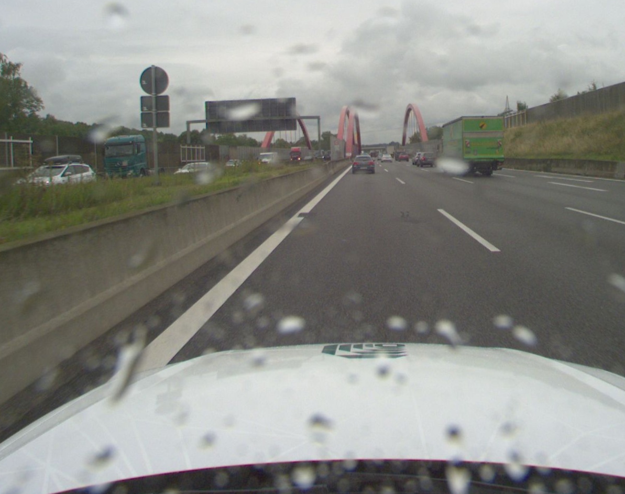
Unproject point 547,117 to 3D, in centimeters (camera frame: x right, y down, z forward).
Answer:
(2930, -1569, 5921)

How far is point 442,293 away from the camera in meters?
5.62

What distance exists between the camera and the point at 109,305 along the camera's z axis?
16.2ft

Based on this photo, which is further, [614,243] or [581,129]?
[581,129]

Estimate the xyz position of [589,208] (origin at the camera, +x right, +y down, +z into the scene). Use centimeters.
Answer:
(742, -98, 1305)

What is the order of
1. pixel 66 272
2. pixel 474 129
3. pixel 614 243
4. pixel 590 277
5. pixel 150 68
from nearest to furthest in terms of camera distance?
1. pixel 66 272
2. pixel 590 277
3. pixel 614 243
4. pixel 150 68
5. pixel 474 129

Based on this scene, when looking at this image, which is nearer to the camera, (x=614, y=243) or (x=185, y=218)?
(x=185, y=218)

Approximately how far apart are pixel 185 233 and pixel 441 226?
5.48m

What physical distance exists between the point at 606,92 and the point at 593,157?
13.3 meters

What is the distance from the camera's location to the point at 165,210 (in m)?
6.52

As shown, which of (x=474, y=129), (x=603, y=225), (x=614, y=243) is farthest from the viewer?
(x=474, y=129)

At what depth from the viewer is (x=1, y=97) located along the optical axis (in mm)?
47992

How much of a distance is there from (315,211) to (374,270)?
734cm

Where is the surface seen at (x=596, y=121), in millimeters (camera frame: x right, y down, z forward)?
(24894, -10606, 41225)

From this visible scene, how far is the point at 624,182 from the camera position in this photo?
23.1 m

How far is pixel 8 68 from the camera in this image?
4997 cm

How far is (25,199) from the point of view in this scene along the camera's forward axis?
6.57m

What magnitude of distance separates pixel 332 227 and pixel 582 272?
5.46 meters

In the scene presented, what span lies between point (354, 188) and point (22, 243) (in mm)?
19356

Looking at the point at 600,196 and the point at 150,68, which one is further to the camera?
the point at 600,196

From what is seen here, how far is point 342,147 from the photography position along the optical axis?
257 ft

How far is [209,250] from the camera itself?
778cm

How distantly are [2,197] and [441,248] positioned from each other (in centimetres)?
598
